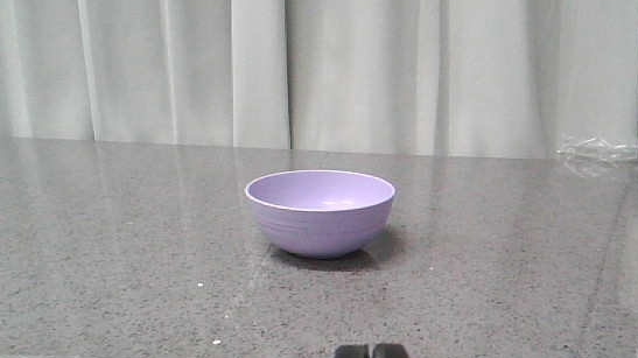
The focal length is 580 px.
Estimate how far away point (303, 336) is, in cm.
38.8
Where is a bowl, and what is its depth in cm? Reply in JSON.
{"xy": [317, 213], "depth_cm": 45.7}
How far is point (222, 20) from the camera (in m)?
0.90
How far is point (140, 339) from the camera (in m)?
0.38
